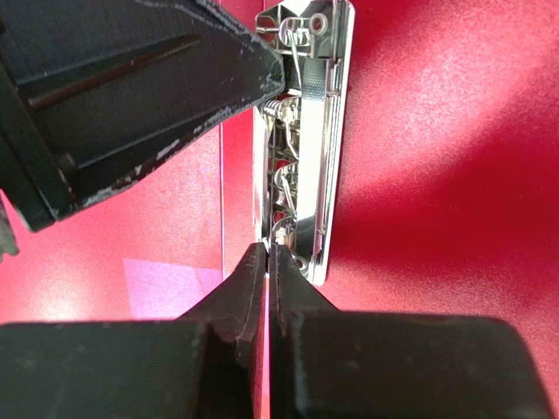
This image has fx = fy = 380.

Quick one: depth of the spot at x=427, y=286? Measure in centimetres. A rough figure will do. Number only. 13
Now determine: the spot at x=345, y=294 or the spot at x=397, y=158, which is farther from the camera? spot at x=345, y=294
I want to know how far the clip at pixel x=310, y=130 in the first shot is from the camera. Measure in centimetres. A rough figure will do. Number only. 12
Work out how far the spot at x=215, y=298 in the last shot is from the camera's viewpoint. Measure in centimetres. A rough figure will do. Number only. 9
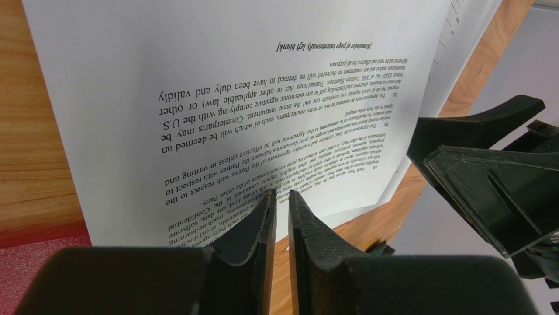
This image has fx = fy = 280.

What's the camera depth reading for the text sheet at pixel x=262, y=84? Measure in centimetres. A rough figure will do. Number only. 10
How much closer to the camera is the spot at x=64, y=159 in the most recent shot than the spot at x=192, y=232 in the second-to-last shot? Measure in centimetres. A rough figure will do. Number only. 12
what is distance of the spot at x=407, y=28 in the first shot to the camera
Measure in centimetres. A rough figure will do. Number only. 10
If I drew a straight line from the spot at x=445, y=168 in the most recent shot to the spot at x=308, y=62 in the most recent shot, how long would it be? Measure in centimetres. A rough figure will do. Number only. 10
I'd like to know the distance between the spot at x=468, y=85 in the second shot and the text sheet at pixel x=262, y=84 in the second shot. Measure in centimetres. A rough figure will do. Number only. 36
